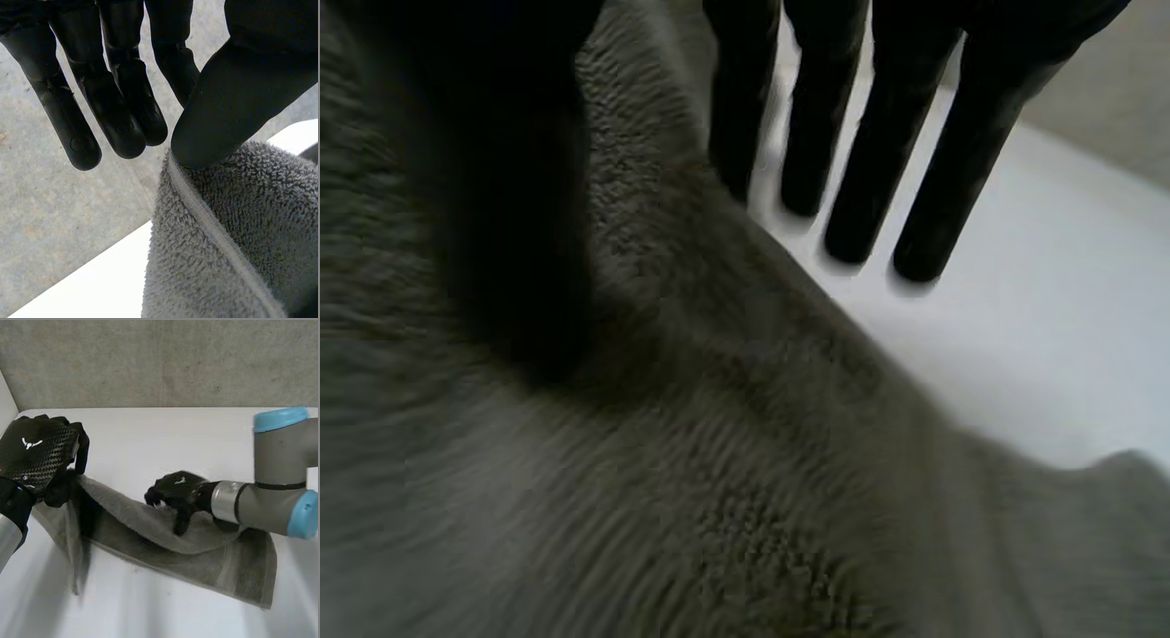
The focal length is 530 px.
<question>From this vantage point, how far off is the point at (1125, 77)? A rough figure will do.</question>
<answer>57 cm from the camera.</answer>
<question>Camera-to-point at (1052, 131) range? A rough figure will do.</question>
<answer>66 cm, roughly.</answer>
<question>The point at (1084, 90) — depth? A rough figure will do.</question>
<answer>62 cm from the camera.</answer>
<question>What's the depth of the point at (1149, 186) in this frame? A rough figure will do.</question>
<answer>It's 55 cm away.</answer>
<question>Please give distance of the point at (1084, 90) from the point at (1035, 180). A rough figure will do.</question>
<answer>22 cm</answer>
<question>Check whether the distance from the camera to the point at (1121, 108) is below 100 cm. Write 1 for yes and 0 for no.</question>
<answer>1</answer>
